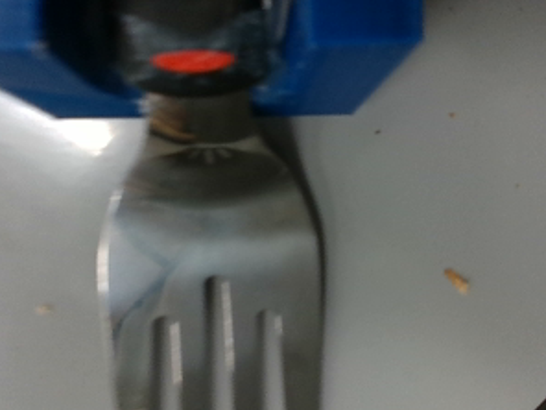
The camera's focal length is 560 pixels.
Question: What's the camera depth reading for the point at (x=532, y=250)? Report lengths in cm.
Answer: Estimated at 11.8 cm.

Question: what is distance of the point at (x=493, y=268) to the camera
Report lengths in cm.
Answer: Roughly 11.9 cm from the viewpoint.

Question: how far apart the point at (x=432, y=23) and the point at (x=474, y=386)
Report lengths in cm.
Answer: roughly 8.0 cm

